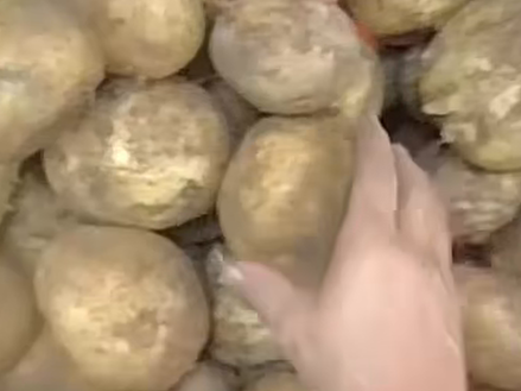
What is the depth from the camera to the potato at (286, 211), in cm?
45.8
